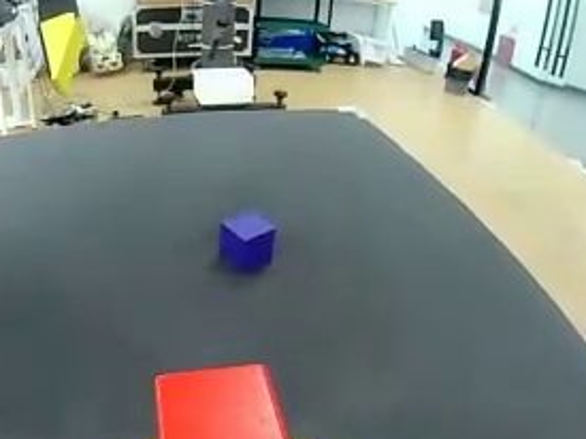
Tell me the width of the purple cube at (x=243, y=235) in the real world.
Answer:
3.9 centimetres or so.
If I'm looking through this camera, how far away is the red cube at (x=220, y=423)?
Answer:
Estimated at 9.9 centimetres.
